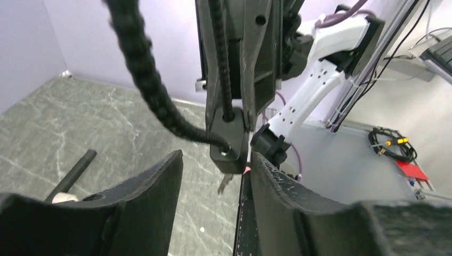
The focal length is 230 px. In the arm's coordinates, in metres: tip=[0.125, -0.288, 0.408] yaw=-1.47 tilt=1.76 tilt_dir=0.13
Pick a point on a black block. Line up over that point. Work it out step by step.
Black block: at (230, 140)
Going straight down, the gripper lands at: (216, 156)
Offset right in the picture: about 0.006 m
Offset up in the picture: about -0.011 m (measured parallel to the ground, though from here the point appears above the landing spot)
Picture right, in the arm's axes = (cos(yaw), sin(yaw)) = (cos(-1.47), sin(-1.47)) = (0.101, -0.995)
Picture up, in the arm's axes = (-sin(yaw), cos(yaw)) = (0.995, 0.101)
Move = offset right * picture right + offset up * picture up = 0.006 * (0.101, -0.995) + (-0.011) * (0.995, 0.101) = (-0.010, -0.007) m
Goal = tip + move = (0.125, -0.288) + (-0.010, -0.007) = (0.115, -0.295) m
Length of the move = sqrt((-0.010)^2 + (-0.007)^2) = 0.012 m
Lined up already (within 0.02 m)? 0.012 < 0.02, so yes
